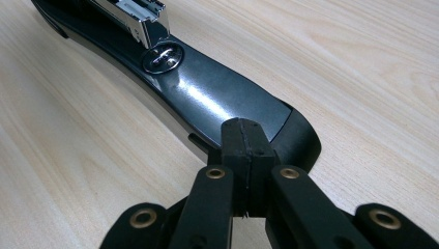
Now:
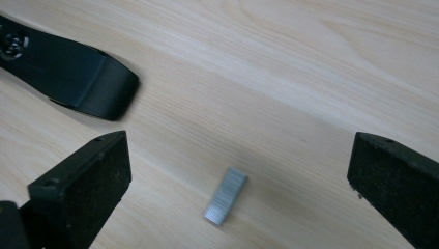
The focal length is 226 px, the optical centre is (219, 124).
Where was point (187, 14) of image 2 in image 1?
[369, 84]
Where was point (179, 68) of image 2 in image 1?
[366, 146]
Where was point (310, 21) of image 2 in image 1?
out of view
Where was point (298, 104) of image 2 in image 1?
out of view
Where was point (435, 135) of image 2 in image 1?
out of view
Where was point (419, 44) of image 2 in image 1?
out of view
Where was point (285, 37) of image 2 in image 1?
out of view
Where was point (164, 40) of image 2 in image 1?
[342, 105]
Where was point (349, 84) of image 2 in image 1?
out of view
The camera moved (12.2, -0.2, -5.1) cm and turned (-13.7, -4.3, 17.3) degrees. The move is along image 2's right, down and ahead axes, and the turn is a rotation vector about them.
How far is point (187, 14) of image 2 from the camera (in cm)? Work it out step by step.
Same point in image 1: (369, 84)
Lens distortion: small
Corrected for the turn = (369, 84) rotated by (13.7, 4.3, -17.3) degrees = (381, -34)
Disparity in x = 381 − 187 = 194 px
Pixels from centre = 381 − 219 = 162 px
Depth = (focal length × move right − pixels from centre × move ahead) / disparity = (226 × 12.2 − 162 × (-5.1)) / 194 = (2757.2 − (-826.2)) / 194 = 3583.4 / 194 = 18.5 cm
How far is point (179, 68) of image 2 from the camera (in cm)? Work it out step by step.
Same point in image 1: (366, 146)
Lens distortion: small
Corrected for the turn = (366, 146) rotated by (13.7, 4.3, -17.3) degrees = (388, 41)
Disparity in x = 388 − 179 = 209 px
Pixels from centre = 388 − 219 = 169 px
Depth = (focal length × move right − pixels from centre × move ahead) / disparity = (226 × 12.2 − 169 × (-5.1)) / 209 = (2757.2 − (-861.9)) / 209 = 3619.1 / 209 = 17.3 cm
